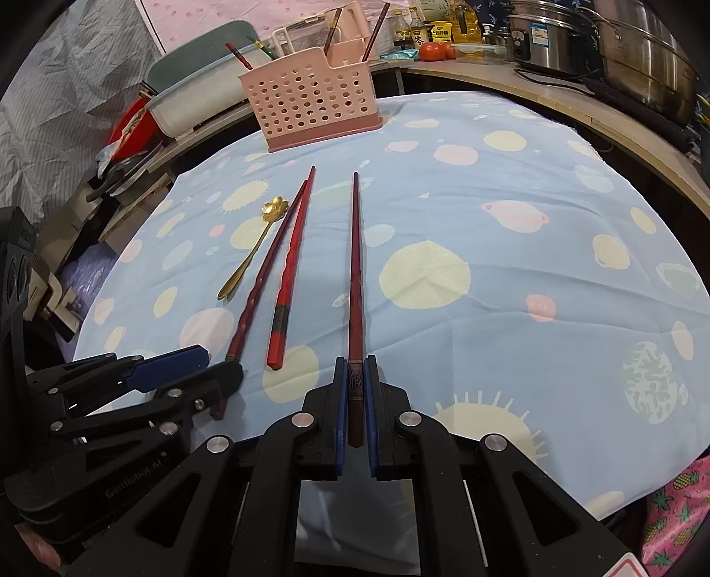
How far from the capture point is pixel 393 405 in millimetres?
84

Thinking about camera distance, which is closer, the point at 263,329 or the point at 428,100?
the point at 263,329

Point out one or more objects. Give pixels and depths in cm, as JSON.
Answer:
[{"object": "pink perforated utensil basket", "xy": [311, 98], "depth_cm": 30.9}, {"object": "pale dish tub", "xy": [195, 98], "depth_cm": 52.5}]

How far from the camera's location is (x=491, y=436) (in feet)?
0.210

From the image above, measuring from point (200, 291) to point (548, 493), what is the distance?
248 mm

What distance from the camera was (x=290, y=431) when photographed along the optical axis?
2.72 inches

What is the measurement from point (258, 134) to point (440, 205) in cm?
50.6

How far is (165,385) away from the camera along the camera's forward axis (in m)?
0.098

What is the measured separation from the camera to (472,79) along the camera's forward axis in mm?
417

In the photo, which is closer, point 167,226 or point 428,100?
point 167,226

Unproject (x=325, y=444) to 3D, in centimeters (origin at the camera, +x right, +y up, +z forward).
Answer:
(-0.9, -4.0, 6.8)

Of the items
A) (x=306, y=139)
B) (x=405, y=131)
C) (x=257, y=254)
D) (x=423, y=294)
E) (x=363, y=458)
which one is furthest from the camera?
(x=306, y=139)

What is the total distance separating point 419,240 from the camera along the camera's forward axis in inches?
7.01

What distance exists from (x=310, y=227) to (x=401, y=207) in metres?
0.075

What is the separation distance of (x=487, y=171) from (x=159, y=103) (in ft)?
2.804

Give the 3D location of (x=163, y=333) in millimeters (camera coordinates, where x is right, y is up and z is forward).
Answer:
(-161, -29, 188)

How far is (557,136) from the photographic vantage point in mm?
251

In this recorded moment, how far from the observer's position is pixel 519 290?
0.449ft
